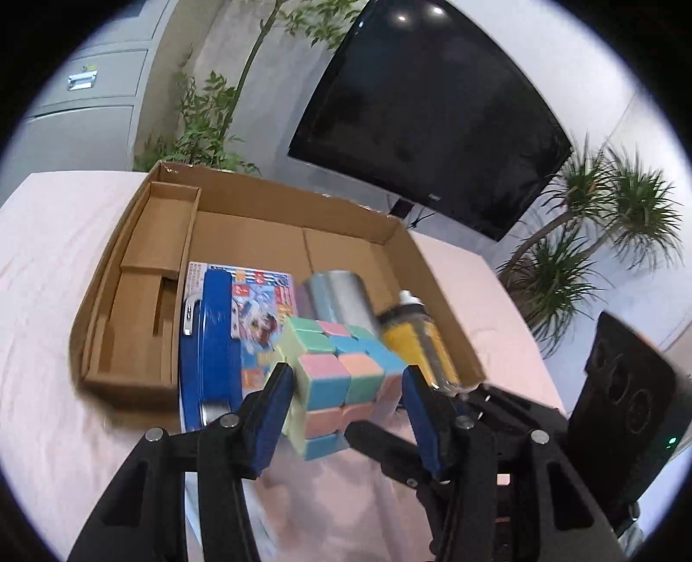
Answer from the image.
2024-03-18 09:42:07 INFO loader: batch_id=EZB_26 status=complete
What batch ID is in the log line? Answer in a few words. EZB_26
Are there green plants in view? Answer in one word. Yes
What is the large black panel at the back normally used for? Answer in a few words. watching video
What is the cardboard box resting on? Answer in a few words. a table with a pale pink cloth
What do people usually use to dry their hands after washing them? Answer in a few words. a towel
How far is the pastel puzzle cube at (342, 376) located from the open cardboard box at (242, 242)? 303 millimeters
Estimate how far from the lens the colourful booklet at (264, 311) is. 268 millimeters
